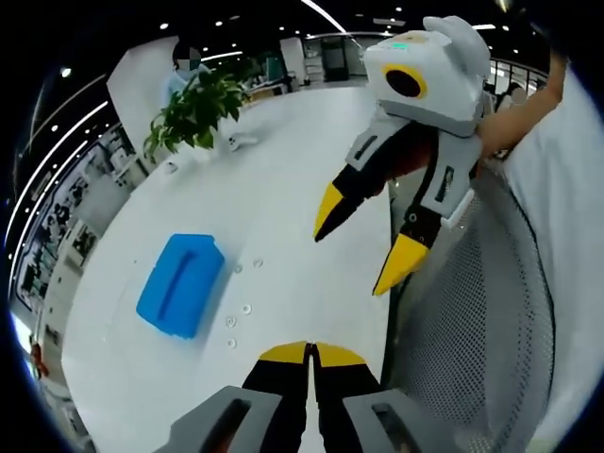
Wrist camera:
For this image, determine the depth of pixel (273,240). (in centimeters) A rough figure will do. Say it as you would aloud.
Thirty-three centimetres.

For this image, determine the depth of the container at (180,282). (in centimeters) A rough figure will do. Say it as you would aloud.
Thirty centimetres.

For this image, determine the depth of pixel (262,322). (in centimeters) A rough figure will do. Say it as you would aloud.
Twenty-five centimetres.

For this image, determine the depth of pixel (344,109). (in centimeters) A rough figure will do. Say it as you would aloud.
Seventy-three centimetres.

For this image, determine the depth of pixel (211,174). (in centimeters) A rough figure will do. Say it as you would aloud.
Fifty-four centimetres.

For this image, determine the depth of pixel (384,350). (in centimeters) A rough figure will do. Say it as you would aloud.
Twenty centimetres.

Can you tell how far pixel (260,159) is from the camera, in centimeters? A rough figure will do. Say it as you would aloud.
Fifty-three centimetres.

